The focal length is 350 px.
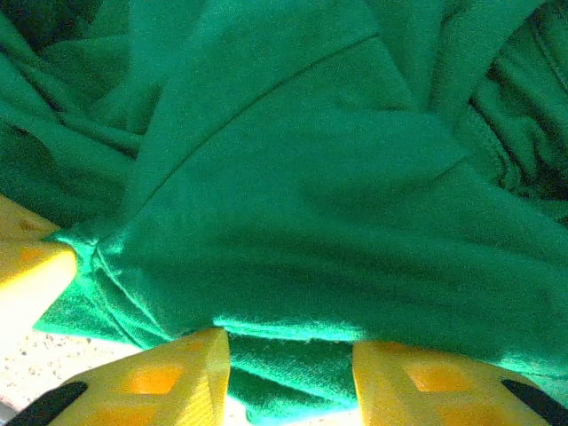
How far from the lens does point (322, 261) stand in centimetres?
8.9

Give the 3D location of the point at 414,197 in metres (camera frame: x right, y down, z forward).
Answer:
(0.035, -0.005, 0.093)

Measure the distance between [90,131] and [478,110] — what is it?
0.143 metres

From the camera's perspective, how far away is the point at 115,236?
0.340 ft

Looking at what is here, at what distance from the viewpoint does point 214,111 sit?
9.7 centimetres

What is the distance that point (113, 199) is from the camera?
12.6cm

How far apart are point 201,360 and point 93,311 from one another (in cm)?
6.8

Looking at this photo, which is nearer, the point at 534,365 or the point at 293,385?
the point at 534,365

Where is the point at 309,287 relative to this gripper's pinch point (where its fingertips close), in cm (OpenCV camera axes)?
(0.5, -1.7, -0.5)

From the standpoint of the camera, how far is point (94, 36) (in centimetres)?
15.6

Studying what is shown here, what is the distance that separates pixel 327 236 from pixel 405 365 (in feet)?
0.109

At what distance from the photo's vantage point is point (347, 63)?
0.096m

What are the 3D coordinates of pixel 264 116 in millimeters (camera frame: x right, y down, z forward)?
(-6, -28, 97)

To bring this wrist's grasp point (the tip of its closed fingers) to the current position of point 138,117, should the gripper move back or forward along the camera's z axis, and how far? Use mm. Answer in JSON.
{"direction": "forward", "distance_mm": 25}

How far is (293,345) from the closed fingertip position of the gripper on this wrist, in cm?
0.4

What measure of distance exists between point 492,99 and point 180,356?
0.129 m

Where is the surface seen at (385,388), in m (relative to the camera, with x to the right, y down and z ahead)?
(0.019, 0.032, 0.065)

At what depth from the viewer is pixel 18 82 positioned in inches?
5.09

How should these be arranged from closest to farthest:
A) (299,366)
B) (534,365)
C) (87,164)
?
(534,365) < (299,366) < (87,164)

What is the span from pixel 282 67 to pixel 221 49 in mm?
17

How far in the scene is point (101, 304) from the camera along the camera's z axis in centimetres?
11.6

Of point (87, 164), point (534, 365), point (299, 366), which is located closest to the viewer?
point (534, 365)

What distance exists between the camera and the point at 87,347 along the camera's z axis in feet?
0.639

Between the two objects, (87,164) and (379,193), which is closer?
(379,193)

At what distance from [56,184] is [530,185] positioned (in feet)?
0.601

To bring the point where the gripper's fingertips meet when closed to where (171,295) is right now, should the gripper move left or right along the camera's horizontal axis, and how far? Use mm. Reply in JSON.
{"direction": "left", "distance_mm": 32}
